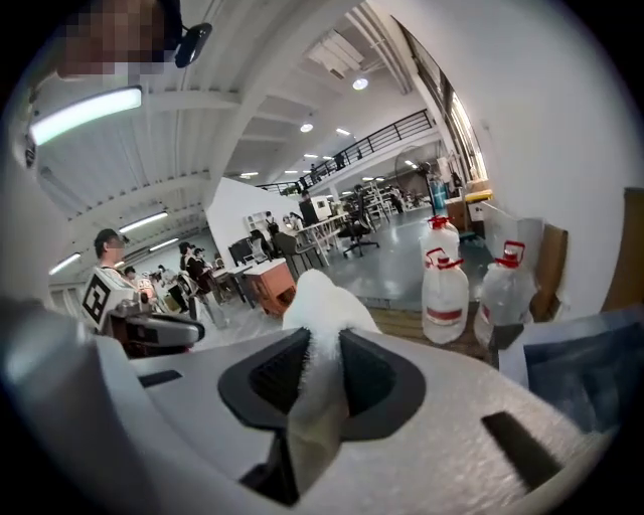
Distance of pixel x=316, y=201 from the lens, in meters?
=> 2.746
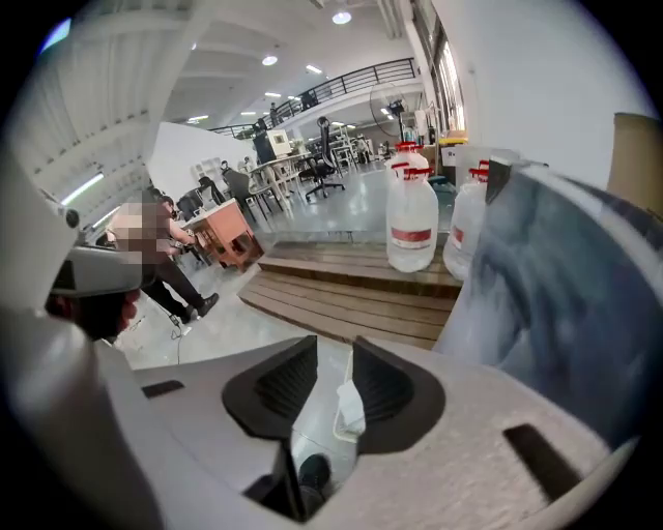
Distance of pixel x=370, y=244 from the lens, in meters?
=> 1.156
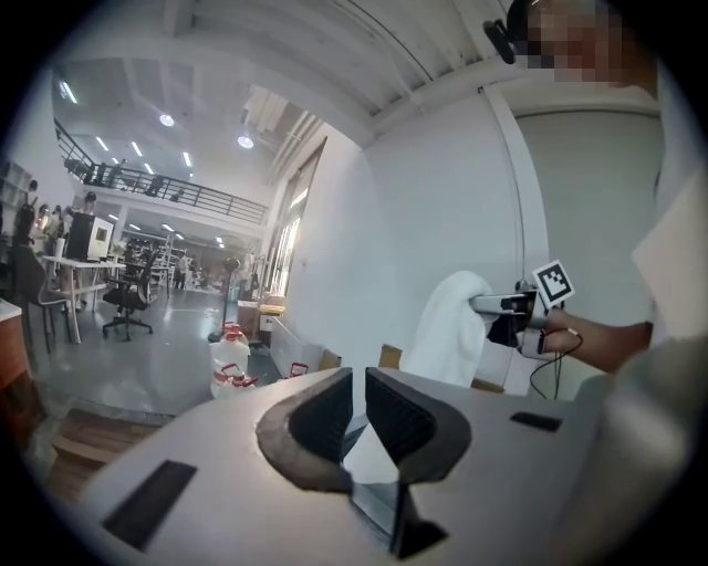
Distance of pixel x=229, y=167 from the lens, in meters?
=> 4.416
